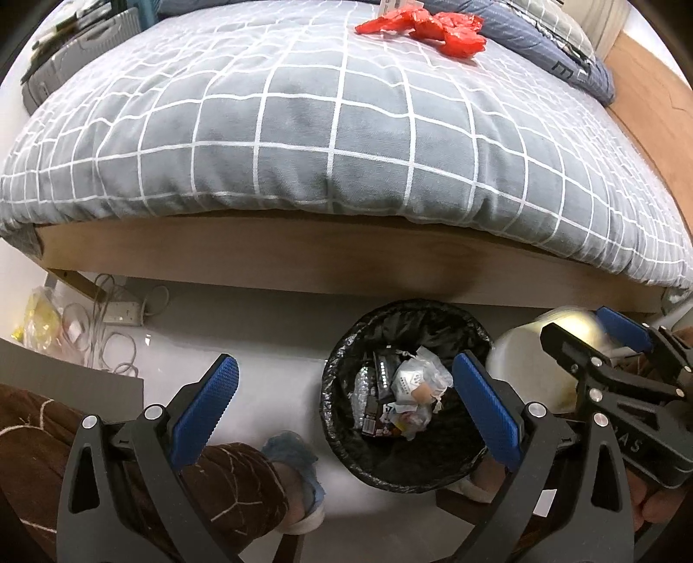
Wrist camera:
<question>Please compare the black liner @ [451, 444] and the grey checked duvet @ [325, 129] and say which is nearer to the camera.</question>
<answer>grey checked duvet</answer>
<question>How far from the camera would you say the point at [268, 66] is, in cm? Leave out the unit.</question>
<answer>14.5</answer>
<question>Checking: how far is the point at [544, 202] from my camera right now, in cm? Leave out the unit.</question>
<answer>16.2</answer>
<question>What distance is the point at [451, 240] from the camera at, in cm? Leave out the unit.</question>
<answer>23.5</answer>
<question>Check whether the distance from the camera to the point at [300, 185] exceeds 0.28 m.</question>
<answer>Nope.</answer>
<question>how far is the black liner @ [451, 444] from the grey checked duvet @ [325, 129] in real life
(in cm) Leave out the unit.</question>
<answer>45.9</answer>
